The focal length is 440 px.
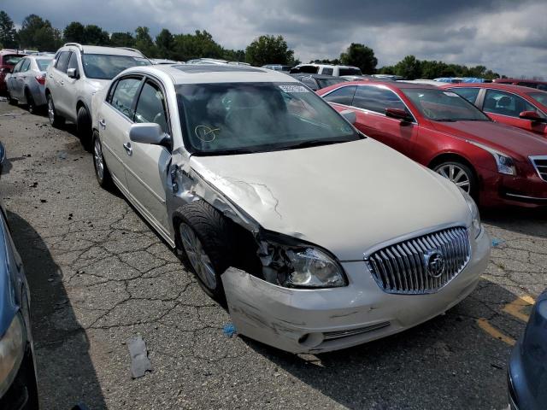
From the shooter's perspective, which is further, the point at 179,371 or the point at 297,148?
the point at 297,148

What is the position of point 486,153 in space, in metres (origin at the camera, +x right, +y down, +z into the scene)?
(2.43, -0.59, 5.02)

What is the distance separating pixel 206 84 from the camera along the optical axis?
3.78 metres

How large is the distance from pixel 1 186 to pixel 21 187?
28cm

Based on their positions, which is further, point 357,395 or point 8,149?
point 8,149

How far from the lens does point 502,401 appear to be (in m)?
2.37

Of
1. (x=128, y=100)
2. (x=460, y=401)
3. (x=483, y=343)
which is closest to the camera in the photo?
(x=460, y=401)

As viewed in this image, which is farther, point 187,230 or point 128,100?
point 128,100

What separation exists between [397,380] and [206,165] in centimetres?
182

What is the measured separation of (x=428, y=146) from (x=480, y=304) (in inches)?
106

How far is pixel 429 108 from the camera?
6.05 metres

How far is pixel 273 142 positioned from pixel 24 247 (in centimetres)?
248

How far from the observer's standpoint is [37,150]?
7.51 metres

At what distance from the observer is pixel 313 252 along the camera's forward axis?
2.38 metres

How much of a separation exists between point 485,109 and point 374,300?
22.1 ft

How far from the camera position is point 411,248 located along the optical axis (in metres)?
2.49

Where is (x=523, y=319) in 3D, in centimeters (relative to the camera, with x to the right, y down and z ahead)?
(178, 82, 313)

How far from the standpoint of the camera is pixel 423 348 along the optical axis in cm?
276

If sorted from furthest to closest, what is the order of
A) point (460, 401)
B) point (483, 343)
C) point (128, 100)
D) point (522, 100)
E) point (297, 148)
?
point (522, 100) > point (128, 100) > point (297, 148) > point (483, 343) > point (460, 401)

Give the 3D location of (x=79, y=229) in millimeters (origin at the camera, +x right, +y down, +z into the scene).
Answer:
(-1949, 245, 4430)

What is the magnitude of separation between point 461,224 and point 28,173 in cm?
584

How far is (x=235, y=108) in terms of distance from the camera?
12.0 feet

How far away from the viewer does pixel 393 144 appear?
5945mm
